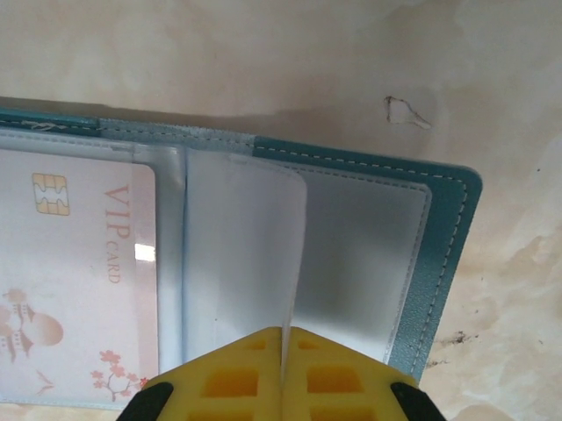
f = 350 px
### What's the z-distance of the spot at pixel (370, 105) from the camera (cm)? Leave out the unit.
10.0

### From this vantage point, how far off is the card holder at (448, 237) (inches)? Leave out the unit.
4.4

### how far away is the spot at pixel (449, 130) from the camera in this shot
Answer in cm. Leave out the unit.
10.5

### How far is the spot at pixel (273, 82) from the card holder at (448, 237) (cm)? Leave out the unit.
7.3

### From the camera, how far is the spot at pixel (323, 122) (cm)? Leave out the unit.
10.1

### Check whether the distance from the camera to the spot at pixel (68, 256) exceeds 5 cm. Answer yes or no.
Yes.

